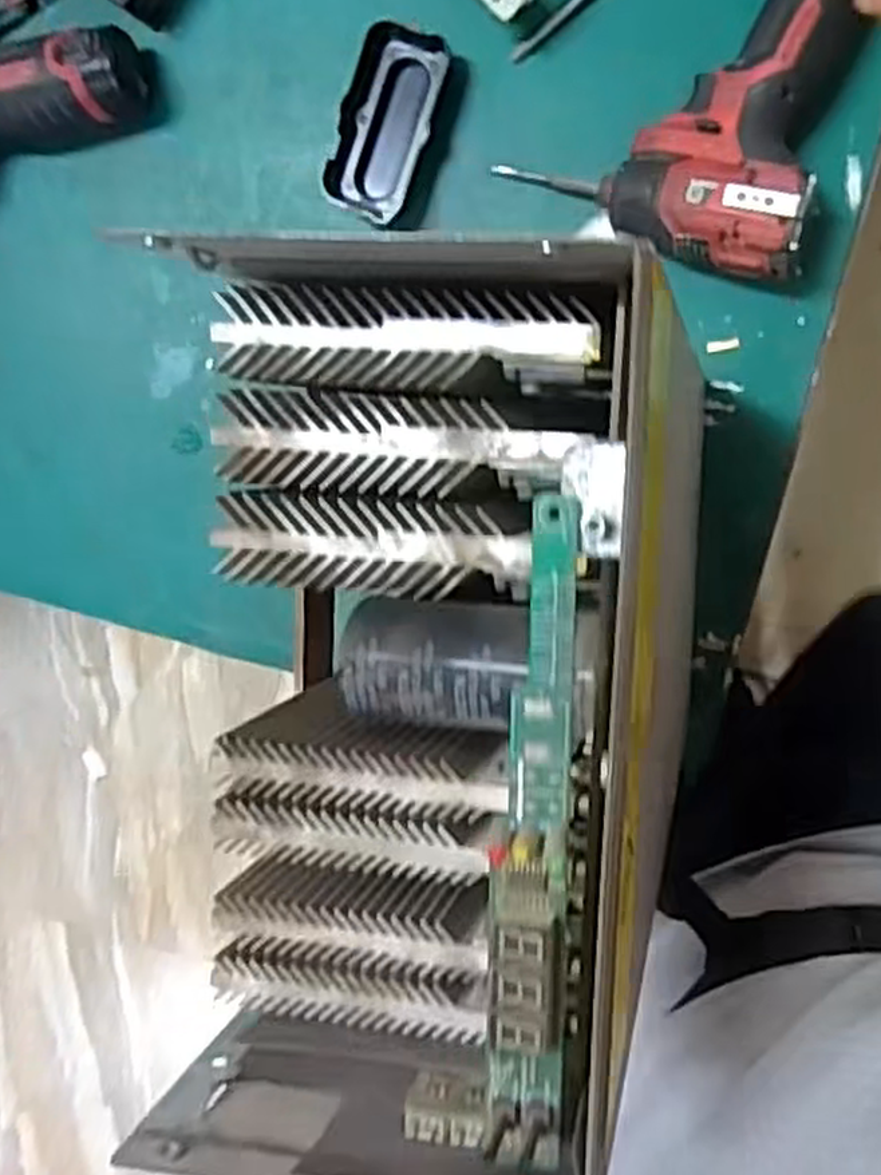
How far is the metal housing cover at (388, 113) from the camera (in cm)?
58.8
